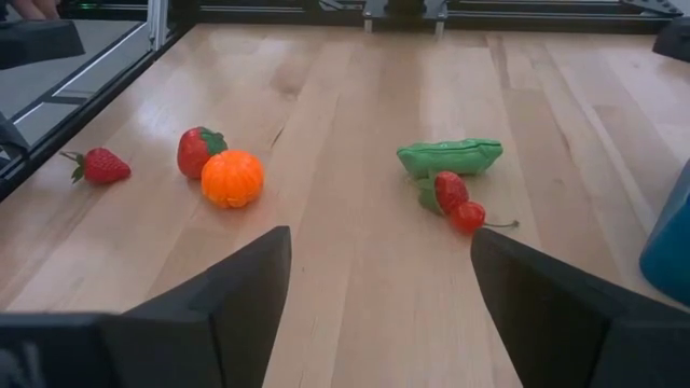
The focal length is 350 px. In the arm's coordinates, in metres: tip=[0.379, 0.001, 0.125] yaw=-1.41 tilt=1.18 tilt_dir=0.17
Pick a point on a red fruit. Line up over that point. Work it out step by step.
Red fruit: pixel (202, 143)
Spot straight below the gripper: below the picture
Error right in the picture ≈ -0.138 m
Error up in the picture ≈ 0.190 m
Picture right, in the arm's axes = (cos(yaw), sin(yaw)) = (cos(-1.41), sin(-1.41)) = (0.160, -0.987)
Picture up, in the arm's axes = (-sin(yaw), cos(yaw)) = (0.987, 0.160)
Move = error right × picture right + error up × picture up = -0.138 × (0.160, -0.987) + 0.190 × (0.987, 0.160) = (0.165, 0.167) m
Target = tip + move = (0.379, 0.001) + (0.165, 0.167) = (0.544, 0.168) m
Distance to move = √(0.165² + 0.167²) = 0.235 m
Lined up already (within 0.02 m)? 0.235 ≥ 0.02, so no
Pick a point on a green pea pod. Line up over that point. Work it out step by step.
Green pea pod: pixel (466, 156)
Spot straight below the gripper: below the picture
Error right in the picture ≈ 0.094 m
Error up in the picture ≈ 0.177 m
Picture right, in the arm's axes = (cos(yaw), sin(yaw)) = (cos(-1.41), sin(-1.41)) = (0.160, -0.987)
Picture up, in the arm's axes = (-sin(yaw), cos(yaw)) = (0.987, 0.160)
Move = error right × picture right + error up × picture up = 0.094 × (0.160, -0.987) + 0.177 × (0.987, 0.160) = (0.190, -0.064) m
Target = tip + move = (0.379, 0.001) + (0.190, -0.064) = (0.569, -0.063) m
Distance to move = √(0.190² + (-0.064)²) = 0.200 m
Lined up already (within 0.02 m)? 0.200 ≥ 0.02, so no
